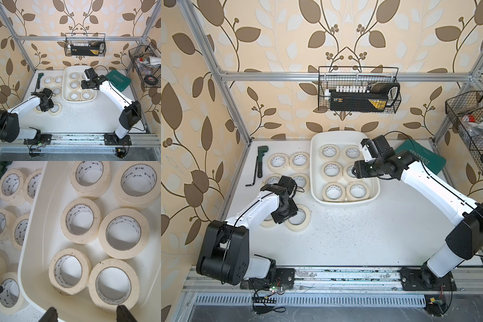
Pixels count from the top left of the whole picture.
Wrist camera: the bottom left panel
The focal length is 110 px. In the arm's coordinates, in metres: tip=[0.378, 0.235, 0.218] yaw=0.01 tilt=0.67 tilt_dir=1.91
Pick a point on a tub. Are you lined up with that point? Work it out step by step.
Tub: pixel (113, 286)
Going straight down, the gripper lands at: (104, 285)
Error right in the image ~ 0.025 m
Error up in the image ~ 0.000 m
Image right, in the arm's axes = (cos(yaw), sin(yaw)) = (cos(0.01), sin(0.01)) = (1.000, 0.010)
Image up, in the arm's axes = (-sin(yaw), cos(yaw)) = (-0.010, 1.000)
Move = error right * image right + error up * image up = 0.025 * (1.000, 0.010) + 0.000 * (-0.010, 1.000) = (0.025, 0.000) m
Goal = tip + move = (0.378, 0.235) + (0.025, 0.000) = (0.403, 0.235) m
Distance to move = sqrt(0.025**2 + 0.000**2) = 0.025 m
Lined up (within 0.02 m)? 0.025 >= 0.02, so no
